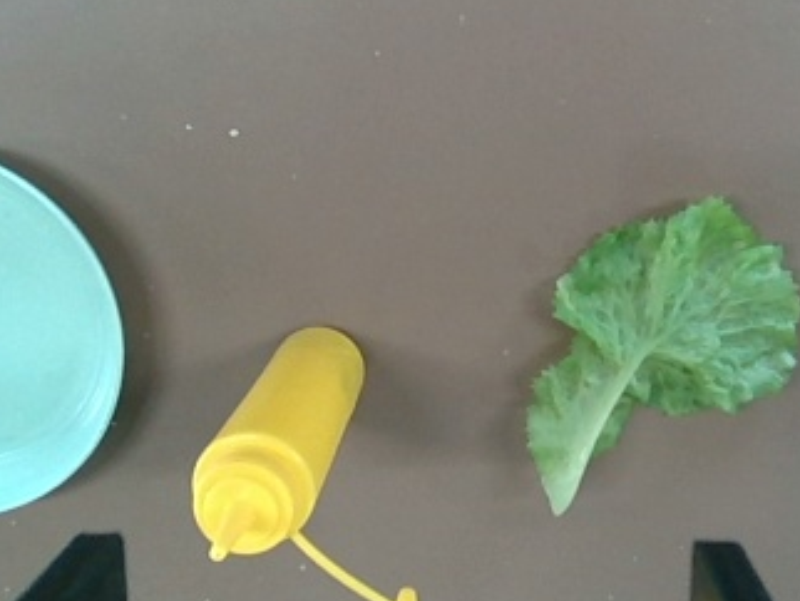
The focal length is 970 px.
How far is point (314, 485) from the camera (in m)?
0.37
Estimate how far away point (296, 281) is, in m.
0.49
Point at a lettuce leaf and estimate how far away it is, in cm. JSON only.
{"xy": [681, 306], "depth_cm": 47.3}
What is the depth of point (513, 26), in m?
0.46
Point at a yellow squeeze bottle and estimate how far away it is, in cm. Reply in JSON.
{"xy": [262, 470], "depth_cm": 35.2}
